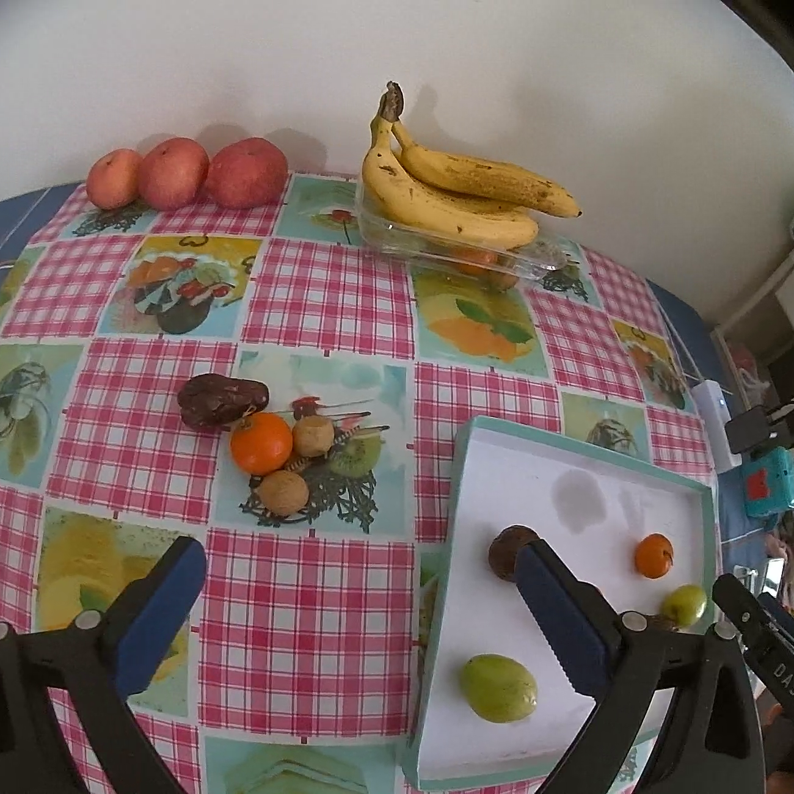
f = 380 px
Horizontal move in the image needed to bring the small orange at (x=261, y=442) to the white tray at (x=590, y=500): right.
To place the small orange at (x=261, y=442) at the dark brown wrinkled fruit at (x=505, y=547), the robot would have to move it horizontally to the right in the image.
